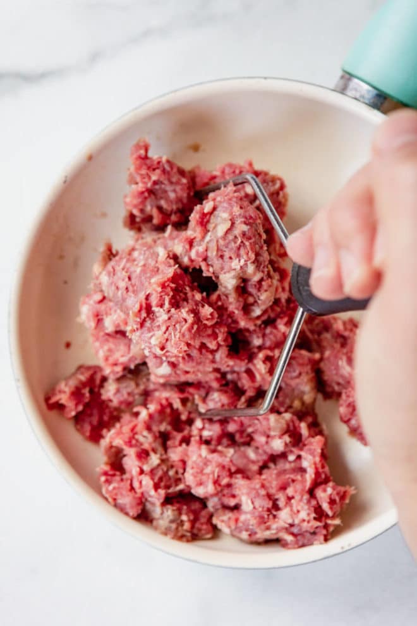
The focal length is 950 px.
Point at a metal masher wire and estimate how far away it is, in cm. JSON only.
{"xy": [295, 321], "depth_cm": 41.8}
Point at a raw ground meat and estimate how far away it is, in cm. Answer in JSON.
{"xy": [203, 361], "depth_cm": 43.7}
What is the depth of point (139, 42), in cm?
50.7
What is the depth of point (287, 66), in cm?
50.6
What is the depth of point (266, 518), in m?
0.442
